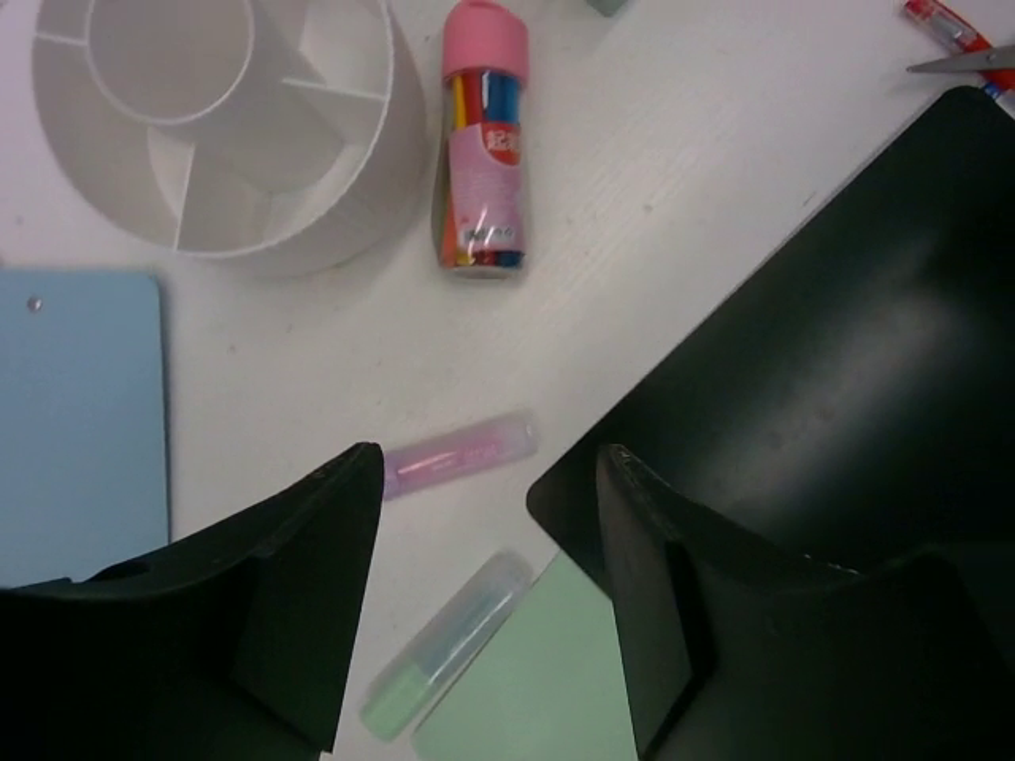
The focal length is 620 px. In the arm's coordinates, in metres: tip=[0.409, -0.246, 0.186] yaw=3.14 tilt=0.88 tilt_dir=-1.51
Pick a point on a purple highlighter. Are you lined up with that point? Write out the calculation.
Purple highlighter: at (495, 443)
Where the gripper would land if it went straight down: (527, 417)
Offset right in the picture ≈ -0.017 m
Offset up in the picture ≈ -0.013 m
Picture right, in the arm's axes = (cos(yaw), sin(yaw)) = (cos(3.14), sin(3.14)) = (-1.000, 0.002)
Picture up, in the arm's axes = (-sin(yaw), cos(yaw)) = (-0.002, -1.000)
Move = offset right × picture right + offset up × picture up = -0.017 × (-1.000, 0.002) + (-0.013) × (-0.002, -1.000) = (0.017, 0.013) m
Goal = tip + move = (0.409, -0.246) + (0.017, 0.013) = (0.426, -0.233) m
Length of the move = √(0.017² + 0.013²) = 0.021 m
Lined up (within 0.02 m)? 0.021 ≥ 0.02, so no
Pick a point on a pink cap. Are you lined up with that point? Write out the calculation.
Pink cap: at (484, 35)
Where the gripper would land if it went straight down: (527, 417)
Offset right in the picture ≈ -0.016 m
Offset up in the picture ≈ 0.179 m
Picture right, in the arm's axes = (cos(yaw), sin(yaw)) = (cos(3.14), sin(3.14)) = (-1.000, 0.002)
Picture up, in the arm's axes = (-sin(yaw), cos(yaw)) = (-0.002, -1.000)
Move = offset right × picture right + offset up × picture up = -0.016 × (-1.000, 0.002) + 0.179 × (-0.002, -1.000) = (0.016, -0.179) m
Goal = tip + move = (0.409, -0.246) + (0.016, -0.179) = (0.425, -0.425) m
Length of the move = √(0.016² + (-0.179)²) = 0.180 m
Lined up (within 0.02 m)? 0.180 ≥ 0.02, so no
